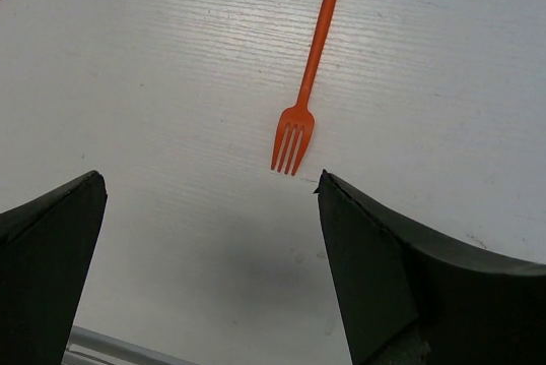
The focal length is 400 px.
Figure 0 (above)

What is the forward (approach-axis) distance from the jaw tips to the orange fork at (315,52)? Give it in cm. about 13.3 cm
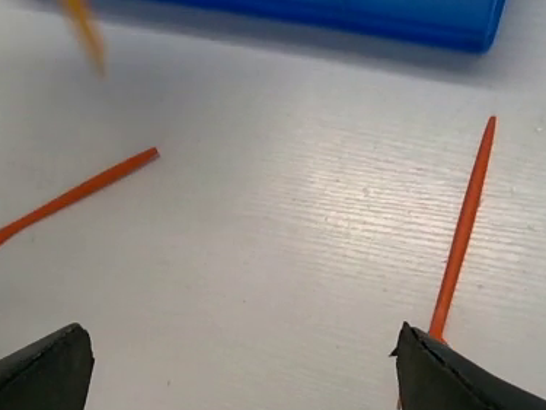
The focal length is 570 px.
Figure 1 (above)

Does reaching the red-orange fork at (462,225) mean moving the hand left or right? right
